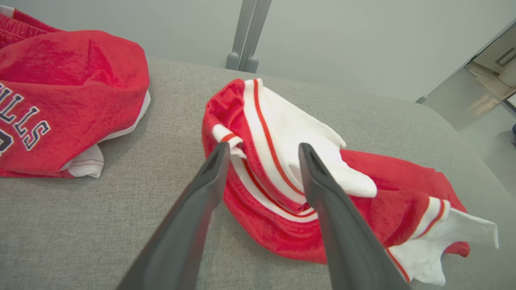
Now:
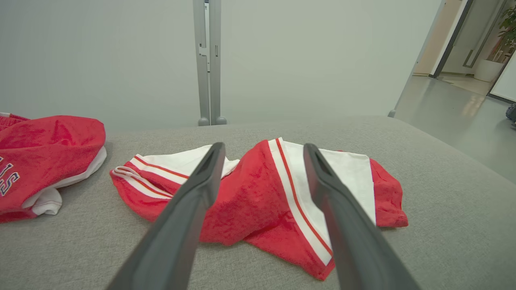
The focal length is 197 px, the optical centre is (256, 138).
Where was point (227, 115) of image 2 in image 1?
[261, 57]
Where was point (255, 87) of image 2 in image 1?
[304, 31]
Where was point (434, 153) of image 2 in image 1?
[474, 169]
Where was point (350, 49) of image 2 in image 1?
[424, 16]
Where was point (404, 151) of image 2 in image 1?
[452, 161]
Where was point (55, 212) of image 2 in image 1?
[97, 174]
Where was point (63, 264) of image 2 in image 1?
[122, 252]
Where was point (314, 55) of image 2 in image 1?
[384, 11]
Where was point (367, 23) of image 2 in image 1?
out of view
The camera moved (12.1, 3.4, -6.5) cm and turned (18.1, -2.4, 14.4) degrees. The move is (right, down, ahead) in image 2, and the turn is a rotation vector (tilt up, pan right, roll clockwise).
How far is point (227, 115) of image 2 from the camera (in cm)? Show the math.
Match in image 1: (261, 57)
Lens distortion: small
With the camera's turn undone = (261, 57) rotated by (-18.1, 2.4, -14.4) degrees = (257, 123)
Parallax in x = 257 - 227 = 30 px
Pixels from centre = 257 - 256 = 1 px
Depth = (focal length · move right - pixels from centre · move ahead) / parallax = (197 · 12.1 - 1 · (-6.5)) / 30 = (2383.7 - (-6.5)) / 30 = 2390.2 / 30 = 79.7 cm
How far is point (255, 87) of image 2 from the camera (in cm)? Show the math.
Match in image 1: (304, 31)
Lens distortion: small
With the camera's turn undone = (304, 31) rotated by (-18.1, 2.4, -14.4) degrees = (289, 92)
Parallax in x = 289 - 255 = 34 px
Pixels from centre = 289 - 256 = 33 px
Depth = (focal length · move right - pixels from centre · move ahead) / parallax = (197 · 12.1 - 33 · (-6.5)) / 34 = (2383.7 - (-214.5)) / 34 = 2598.2 / 34 = 76.4 cm
